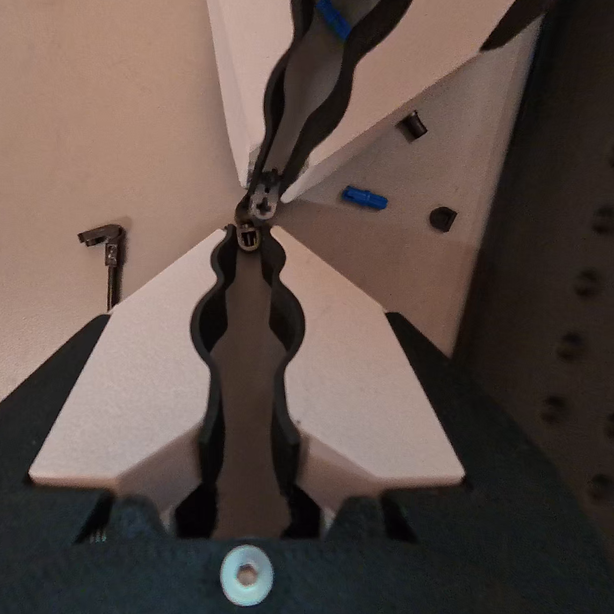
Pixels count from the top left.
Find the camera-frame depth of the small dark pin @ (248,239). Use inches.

5.7 in

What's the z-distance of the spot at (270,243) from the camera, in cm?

12.1 cm

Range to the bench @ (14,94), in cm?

12.9 cm

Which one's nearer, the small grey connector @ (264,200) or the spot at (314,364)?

the spot at (314,364)

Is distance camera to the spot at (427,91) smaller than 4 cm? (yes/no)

no

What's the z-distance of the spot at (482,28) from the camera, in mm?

88 mm

